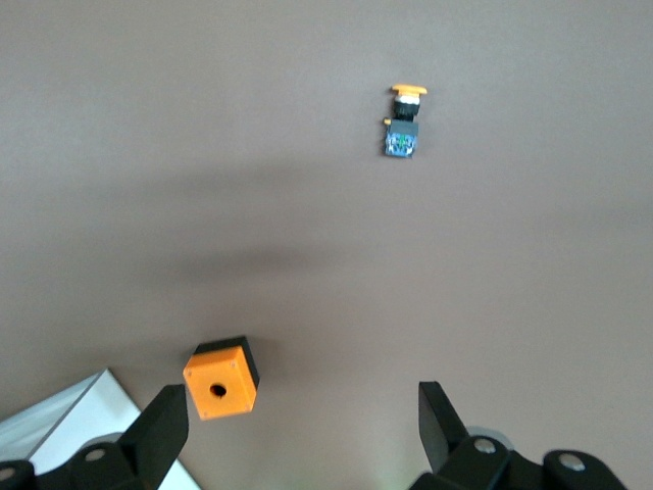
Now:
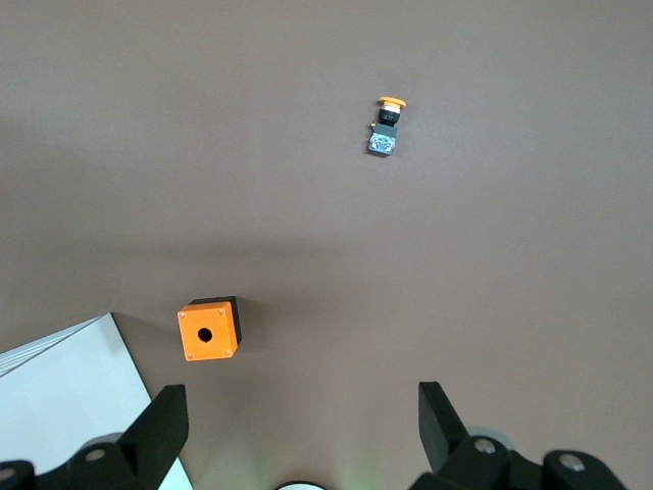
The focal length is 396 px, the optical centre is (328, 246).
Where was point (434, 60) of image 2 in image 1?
[458, 26]
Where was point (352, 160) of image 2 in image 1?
[364, 166]
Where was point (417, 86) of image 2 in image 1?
[439, 63]
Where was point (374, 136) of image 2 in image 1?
[391, 136]
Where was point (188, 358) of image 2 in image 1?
[203, 416]
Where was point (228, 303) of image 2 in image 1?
[239, 350]
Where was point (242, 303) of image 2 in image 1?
[254, 343]
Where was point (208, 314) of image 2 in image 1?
[219, 369]
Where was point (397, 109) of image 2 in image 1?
[416, 99]
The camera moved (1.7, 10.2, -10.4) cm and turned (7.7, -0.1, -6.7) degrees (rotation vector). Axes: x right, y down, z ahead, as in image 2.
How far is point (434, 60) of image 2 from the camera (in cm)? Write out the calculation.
In image 1: (458, 26)
Lens distortion: small
Corrected for the turn = (458, 26) rotated by (-7.7, 0.1, 6.7) degrees = (471, 106)
Disparity in y = 106 − 60 = 46 px
Pixels from centre = 106 − 246 = -140 px
Depth = (focal length × move down − pixels from centre × move ahead) / disparity = (396 × 10.2 − (-140) × (-10.4)) / 46 = (4039.2 − 1456) / 46 = 2583.2 / 46 = 56.2 cm
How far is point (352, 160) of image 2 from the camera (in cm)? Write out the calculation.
In image 1: (364, 166)
Lens distortion: small
Corrected for the turn = (364, 166) rotated by (-7.7, 0.1, 6.7) degrees = (370, 225)
Disparity in y = 225 − 160 = 65 px
Pixels from centre = 225 − 246 = -21 px
Depth = (focal length × move down − pixels from centre × move ahead) / disparity = (396 × 10.2 − (-21) × (-10.4)) / 65 = (4039.2 − 218.4) / 65 = 3820.8 / 65 = 58.8 cm
